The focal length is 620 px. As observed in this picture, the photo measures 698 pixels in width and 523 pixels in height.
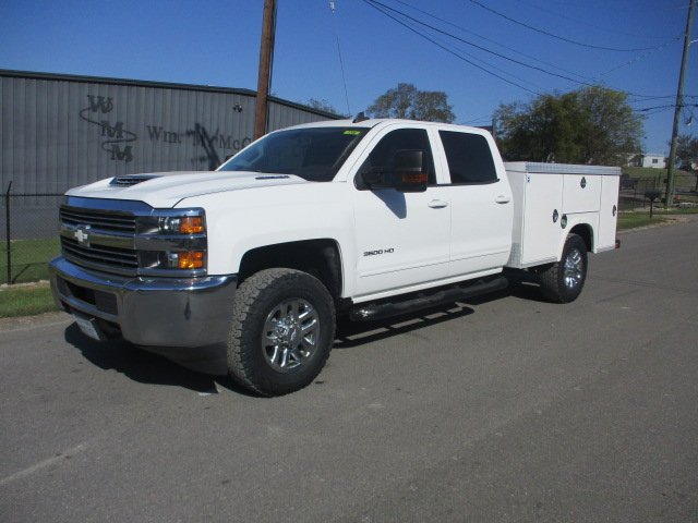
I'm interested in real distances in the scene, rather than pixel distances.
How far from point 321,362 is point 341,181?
4.74 feet

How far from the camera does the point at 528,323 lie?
7023 mm

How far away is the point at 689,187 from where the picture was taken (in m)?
79.7

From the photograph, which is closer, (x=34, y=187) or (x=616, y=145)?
(x=34, y=187)

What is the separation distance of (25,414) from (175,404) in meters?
0.97

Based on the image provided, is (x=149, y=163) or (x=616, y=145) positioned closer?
(x=149, y=163)

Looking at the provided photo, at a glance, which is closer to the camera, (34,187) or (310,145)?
(310,145)

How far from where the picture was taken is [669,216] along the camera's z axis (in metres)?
28.2

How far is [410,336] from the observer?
6297 mm

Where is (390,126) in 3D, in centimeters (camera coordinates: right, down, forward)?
(38, -121, 554)

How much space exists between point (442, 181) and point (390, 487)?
3.32m

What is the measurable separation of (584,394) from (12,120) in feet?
46.3

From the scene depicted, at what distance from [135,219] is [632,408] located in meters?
3.75

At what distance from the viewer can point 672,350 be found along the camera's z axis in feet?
19.8

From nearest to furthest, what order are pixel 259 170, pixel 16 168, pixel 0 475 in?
pixel 0 475, pixel 259 170, pixel 16 168

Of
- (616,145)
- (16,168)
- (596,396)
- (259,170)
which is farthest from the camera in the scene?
(616,145)

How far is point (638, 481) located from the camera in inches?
136

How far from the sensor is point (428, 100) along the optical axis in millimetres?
49250

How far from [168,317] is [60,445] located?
984mm

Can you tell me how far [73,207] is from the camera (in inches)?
185

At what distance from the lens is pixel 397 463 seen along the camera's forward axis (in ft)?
11.7

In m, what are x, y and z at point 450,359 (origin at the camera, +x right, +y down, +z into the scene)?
(0.92, 0.88, 5.59)

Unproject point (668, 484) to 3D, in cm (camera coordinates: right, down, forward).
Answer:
(176, 123, 342)
